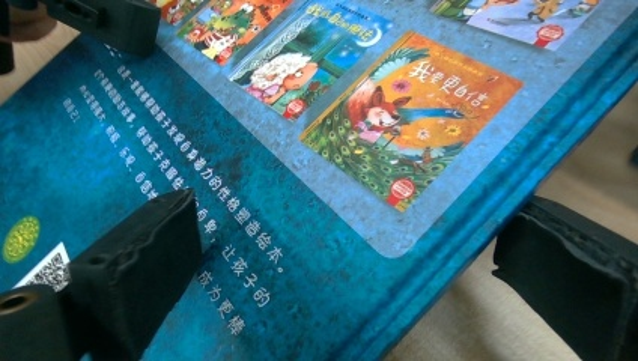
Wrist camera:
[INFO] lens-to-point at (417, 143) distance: 8 centimetres.
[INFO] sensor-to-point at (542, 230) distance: 7 centimetres.
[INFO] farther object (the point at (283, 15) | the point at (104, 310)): The point at (283, 15).
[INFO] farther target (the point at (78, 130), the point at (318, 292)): The point at (78, 130).
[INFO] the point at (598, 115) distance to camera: 8 centimetres.
